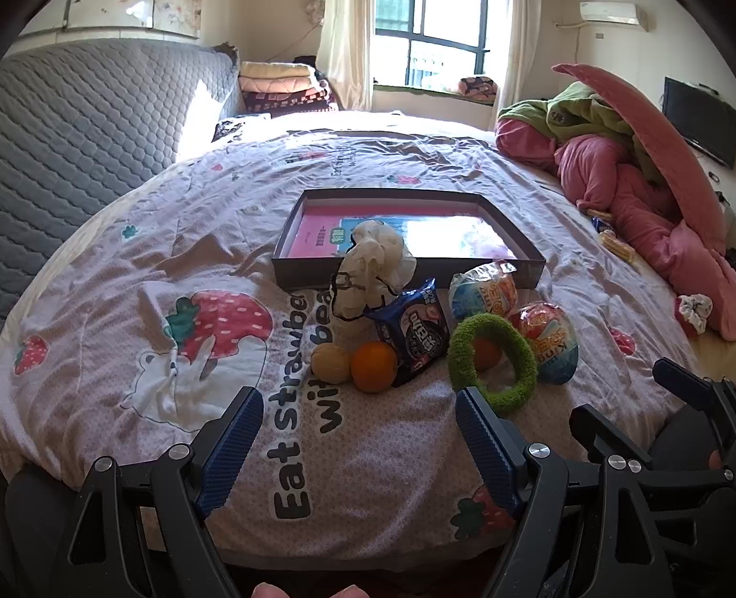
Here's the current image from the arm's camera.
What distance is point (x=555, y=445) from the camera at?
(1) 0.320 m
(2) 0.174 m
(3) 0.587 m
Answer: (2) 0.174 m
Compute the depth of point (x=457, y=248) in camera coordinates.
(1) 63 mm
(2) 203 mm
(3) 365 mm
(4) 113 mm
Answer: (3) 365 mm
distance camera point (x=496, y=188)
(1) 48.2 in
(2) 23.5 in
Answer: (2) 23.5 in
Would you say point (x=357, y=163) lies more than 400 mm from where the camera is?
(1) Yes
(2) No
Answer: (1) Yes
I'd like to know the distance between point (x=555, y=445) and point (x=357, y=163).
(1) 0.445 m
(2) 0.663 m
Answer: (2) 0.663 m
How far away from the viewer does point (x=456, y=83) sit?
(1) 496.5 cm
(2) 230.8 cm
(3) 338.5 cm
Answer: (2) 230.8 cm
